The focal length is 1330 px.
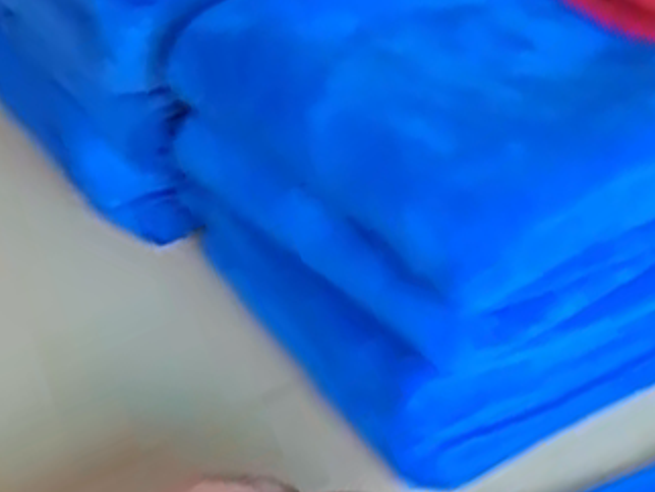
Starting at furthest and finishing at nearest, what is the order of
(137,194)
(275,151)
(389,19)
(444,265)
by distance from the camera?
(137,194) > (389,19) > (275,151) > (444,265)

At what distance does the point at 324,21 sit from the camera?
49.8 cm

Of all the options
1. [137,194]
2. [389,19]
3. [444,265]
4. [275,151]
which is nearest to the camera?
[444,265]

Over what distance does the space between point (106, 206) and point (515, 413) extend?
224mm

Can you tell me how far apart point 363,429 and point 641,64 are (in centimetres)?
16.6

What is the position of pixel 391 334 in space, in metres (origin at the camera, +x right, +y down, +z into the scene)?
(0.022, 0.030, 0.452)

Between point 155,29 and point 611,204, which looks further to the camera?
point 155,29

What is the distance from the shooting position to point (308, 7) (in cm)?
49.9

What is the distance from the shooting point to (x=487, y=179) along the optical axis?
1.349ft

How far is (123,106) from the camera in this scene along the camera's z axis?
556 mm

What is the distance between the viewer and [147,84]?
0.550 meters

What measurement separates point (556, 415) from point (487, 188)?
0.131m

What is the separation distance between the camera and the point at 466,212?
406mm

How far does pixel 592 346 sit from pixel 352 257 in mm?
107

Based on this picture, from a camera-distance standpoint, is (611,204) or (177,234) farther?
(177,234)

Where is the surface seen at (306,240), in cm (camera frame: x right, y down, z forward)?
(-0.8, -0.2, 46.9)

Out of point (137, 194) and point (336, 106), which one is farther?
point (137, 194)

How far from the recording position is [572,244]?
43.4 cm

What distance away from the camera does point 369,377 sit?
47.4 centimetres

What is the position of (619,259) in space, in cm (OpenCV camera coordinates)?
(10.2, 0.5, 47.1)

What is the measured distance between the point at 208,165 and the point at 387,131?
11.6 cm

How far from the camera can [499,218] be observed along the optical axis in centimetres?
40.8

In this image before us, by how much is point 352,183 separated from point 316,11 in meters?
0.100
